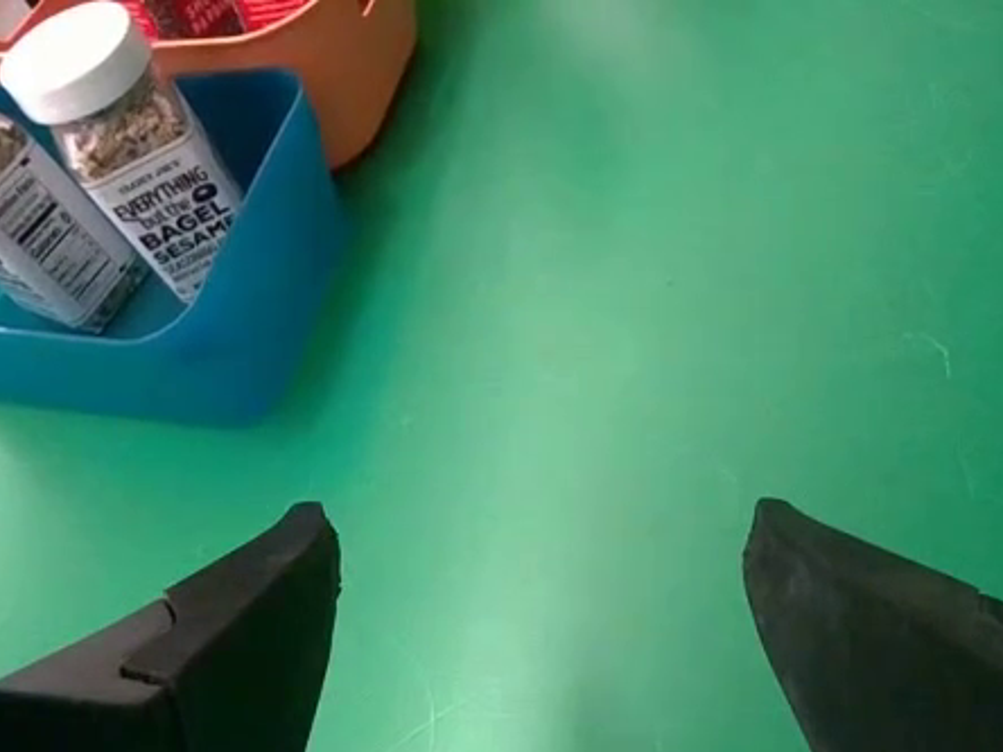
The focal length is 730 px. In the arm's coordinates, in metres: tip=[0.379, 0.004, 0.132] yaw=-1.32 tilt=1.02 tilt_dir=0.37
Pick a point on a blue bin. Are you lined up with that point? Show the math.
Blue bin: pixel (190, 364)
Spot straight below the gripper: (596, 736)
Gap right in the picture ≈ -0.113 m
Gap up in the picture ≈ 0.102 m
Picture right, in the arm's axes = (cos(yaw), sin(yaw)) = (cos(-1.32), sin(-1.32)) = (0.248, -0.969)
Picture up, in the arm's axes = (-sin(yaw), cos(yaw)) = (0.969, 0.248)
Move = gap right × picture right + gap up × picture up = -0.113 × (0.248, -0.969) + 0.102 × (0.969, 0.248) = (0.071, 0.135) m
New position = tip + move = (0.379, 0.004) + (0.071, 0.135) = (0.450, 0.139) m
Distance to move = √(0.071² + 0.135²) = 0.153 m
Lined up (within 0.02 m)? 0.153 ≥ 0.02, so no
